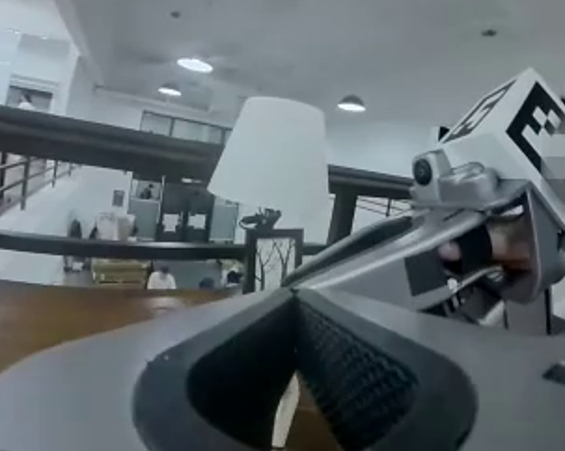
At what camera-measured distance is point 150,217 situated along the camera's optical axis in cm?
636.6

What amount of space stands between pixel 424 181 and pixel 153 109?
723.8cm

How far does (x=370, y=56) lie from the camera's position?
142.36 inches

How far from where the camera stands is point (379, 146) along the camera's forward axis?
19.122ft

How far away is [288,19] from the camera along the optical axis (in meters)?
3.106

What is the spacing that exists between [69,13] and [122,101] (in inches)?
154.15

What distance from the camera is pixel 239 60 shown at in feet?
14.556

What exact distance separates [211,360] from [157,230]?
682.6cm

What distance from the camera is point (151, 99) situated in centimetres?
602.6

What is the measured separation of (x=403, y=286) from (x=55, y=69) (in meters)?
5.894

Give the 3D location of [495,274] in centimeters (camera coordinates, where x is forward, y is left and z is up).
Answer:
(14.1, -12.0, -3.4)

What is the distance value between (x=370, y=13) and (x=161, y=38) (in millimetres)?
3494

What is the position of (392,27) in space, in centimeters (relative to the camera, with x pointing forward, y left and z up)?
(284.6, -143.1, 249.3)

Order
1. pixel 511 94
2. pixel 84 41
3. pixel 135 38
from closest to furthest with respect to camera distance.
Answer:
pixel 511 94 → pixel 84 41 → pixel 135 38

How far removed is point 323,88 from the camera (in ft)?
16.126

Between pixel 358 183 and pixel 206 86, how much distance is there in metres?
6.040

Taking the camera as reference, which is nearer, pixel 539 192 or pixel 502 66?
pixel 539 192

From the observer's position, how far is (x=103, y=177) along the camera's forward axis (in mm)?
5450

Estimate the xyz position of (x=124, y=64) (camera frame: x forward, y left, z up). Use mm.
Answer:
(4885, 3458, 3231)

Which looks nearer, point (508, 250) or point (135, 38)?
point (508, 250)

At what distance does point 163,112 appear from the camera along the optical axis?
617.8 cm

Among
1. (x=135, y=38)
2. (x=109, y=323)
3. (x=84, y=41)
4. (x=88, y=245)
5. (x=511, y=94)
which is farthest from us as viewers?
(x=135, y=38)
